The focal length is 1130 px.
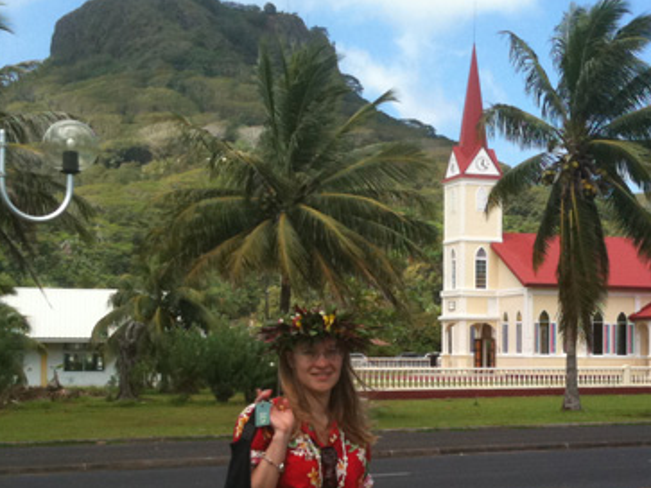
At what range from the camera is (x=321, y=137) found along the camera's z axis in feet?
91.8

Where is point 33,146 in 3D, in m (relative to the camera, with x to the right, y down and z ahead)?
(-6.17, -2.05, 24.53)

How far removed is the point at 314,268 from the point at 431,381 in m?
13.2

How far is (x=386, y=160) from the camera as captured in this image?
90.8 feet

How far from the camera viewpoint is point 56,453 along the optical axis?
18687 millimetres

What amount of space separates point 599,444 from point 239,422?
1841cm

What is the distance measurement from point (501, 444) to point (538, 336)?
2933 cm

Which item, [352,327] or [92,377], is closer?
[352,327]

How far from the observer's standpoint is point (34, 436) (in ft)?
70.6

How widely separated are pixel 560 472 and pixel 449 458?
9.42 feet

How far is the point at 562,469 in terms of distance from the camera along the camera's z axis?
16481 mm

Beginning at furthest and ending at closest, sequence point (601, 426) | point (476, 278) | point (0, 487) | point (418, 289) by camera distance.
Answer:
point (418, 289) > point (476, 278) > point (601, 426) > point (0, 487)

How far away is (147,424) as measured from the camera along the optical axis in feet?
81.7

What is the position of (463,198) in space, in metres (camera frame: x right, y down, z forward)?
(6.35, -2.10, 52.00)

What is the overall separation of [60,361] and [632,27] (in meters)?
32.1

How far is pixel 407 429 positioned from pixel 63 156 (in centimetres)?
1441

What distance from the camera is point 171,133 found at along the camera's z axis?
2974cm

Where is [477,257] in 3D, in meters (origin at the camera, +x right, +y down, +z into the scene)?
(7.01, 0.61, 51.85)

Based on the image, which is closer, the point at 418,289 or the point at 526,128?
the point at 526,128

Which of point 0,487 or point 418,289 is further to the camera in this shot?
point 418,289

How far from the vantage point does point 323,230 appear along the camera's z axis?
87.4 ft

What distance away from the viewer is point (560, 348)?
161 ft

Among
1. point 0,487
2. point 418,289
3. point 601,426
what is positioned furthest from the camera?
point 418,289
